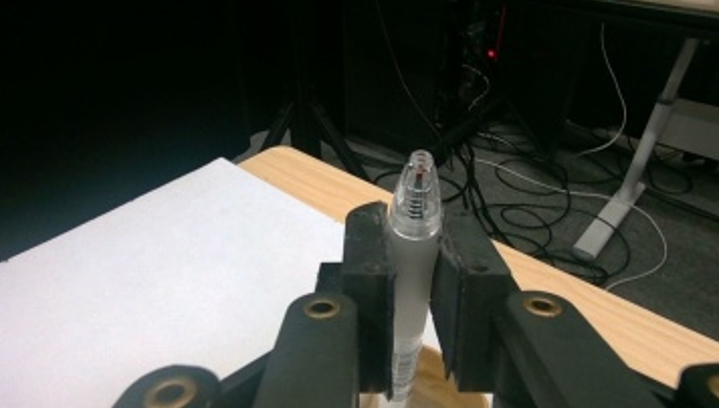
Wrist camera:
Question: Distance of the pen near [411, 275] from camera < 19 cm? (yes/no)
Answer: yes

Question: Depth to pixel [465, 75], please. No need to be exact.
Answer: 184 cm.

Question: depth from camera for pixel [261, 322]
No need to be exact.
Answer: The depth is 36 cm.

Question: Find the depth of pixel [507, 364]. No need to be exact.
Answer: It's roughly 7 cm from the lens.

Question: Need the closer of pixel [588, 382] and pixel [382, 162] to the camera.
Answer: Pixel [588, 382] is nearer the lens.

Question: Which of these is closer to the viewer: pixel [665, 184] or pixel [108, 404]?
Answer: Pixel [108, 404].

